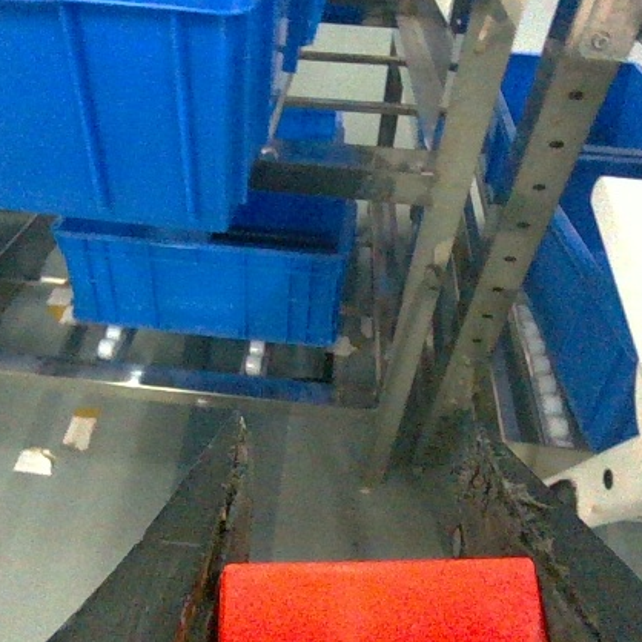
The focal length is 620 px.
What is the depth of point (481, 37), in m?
0.477
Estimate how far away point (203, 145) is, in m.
0.406
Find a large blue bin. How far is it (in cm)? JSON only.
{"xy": [74, 66], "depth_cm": 37.1}
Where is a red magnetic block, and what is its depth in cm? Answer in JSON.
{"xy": [435, 607], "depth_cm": 6.5}
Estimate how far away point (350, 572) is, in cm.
6.8
